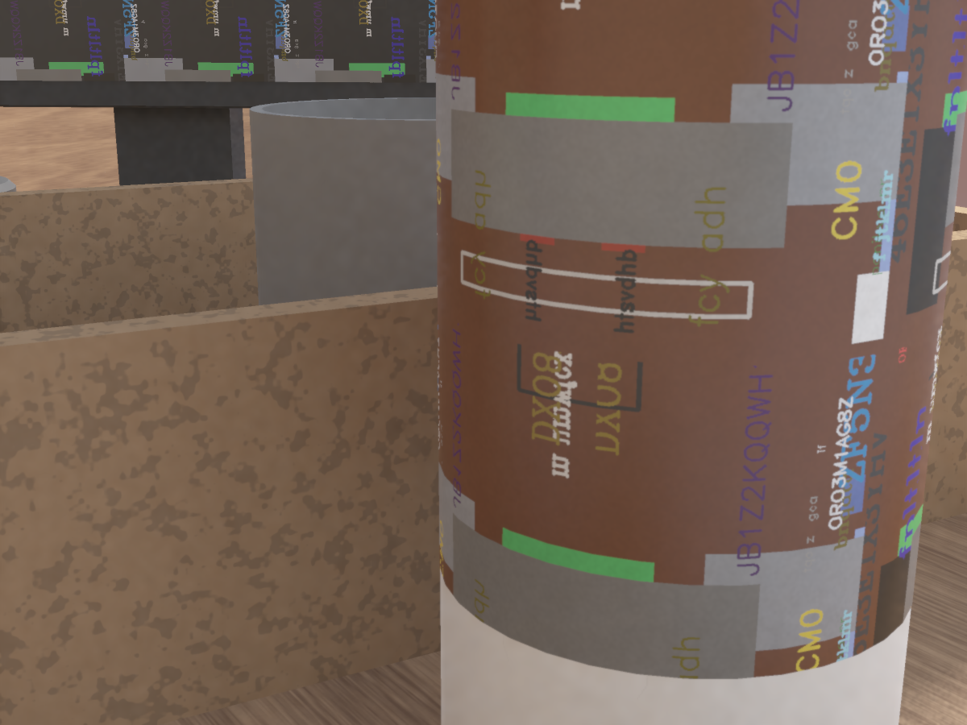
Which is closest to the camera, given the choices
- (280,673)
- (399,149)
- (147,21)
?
(280,673)

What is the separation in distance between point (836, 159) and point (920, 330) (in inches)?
1.20

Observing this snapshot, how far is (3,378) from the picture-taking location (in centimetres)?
19.4

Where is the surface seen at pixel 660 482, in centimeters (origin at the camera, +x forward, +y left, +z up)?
(15.5, -2.3, -1.6)

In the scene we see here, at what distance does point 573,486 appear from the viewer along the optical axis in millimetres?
159

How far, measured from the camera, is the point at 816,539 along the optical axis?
0.520 ft

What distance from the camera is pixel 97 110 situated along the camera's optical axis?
339.0 centimetres

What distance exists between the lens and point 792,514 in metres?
0.156

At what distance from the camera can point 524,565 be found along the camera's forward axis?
0.549ft

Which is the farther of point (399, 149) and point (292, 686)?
point (399, 149)

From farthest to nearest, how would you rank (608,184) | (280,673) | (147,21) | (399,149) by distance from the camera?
(147,21) > (399,149) > (280,673) > (608,184)

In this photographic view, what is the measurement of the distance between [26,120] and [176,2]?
2.899 metres

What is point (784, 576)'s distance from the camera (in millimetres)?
158

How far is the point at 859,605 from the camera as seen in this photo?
16.5 centimetres

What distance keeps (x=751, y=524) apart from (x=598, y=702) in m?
0.034

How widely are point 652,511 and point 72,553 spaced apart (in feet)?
0.349

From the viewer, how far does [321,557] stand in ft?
0.754

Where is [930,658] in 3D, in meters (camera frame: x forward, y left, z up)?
(0.246, -0.092, -0.061)

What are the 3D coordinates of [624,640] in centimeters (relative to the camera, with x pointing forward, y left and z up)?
(16.2, -1.9, -3.8)

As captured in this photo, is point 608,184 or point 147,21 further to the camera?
point 147,21

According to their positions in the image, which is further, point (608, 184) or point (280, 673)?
point (280, 673)

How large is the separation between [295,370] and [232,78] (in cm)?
36.2

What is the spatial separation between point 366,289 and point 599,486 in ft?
0.431
